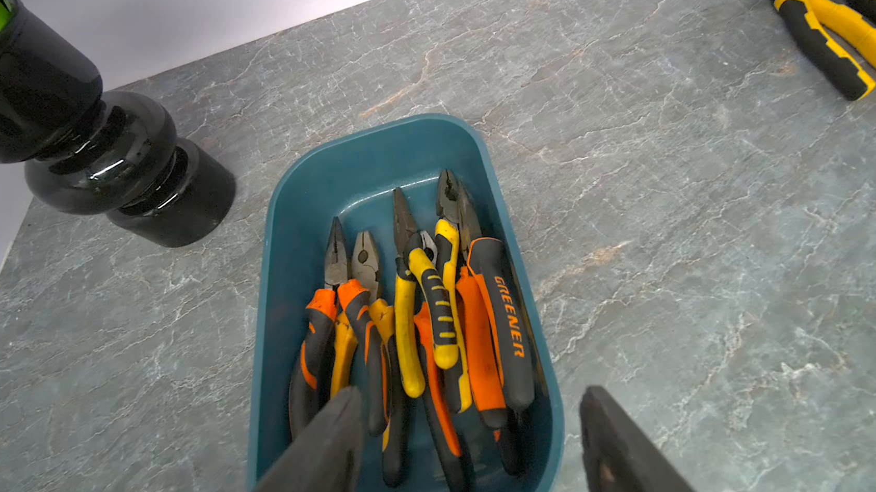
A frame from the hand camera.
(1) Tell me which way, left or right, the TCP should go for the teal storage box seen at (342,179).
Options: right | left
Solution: left
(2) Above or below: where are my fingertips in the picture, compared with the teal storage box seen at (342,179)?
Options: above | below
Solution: below
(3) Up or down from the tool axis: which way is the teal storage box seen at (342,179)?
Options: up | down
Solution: down
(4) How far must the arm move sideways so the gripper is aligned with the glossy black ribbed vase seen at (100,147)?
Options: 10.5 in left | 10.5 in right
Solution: 10.5 in left
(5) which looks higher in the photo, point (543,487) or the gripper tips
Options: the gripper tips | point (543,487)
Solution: the gripper tips
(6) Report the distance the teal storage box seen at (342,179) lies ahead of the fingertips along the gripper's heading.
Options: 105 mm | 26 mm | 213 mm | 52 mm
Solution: 213 mm
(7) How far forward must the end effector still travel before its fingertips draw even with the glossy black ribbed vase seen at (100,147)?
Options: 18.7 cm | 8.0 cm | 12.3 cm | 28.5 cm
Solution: 18.7 cm
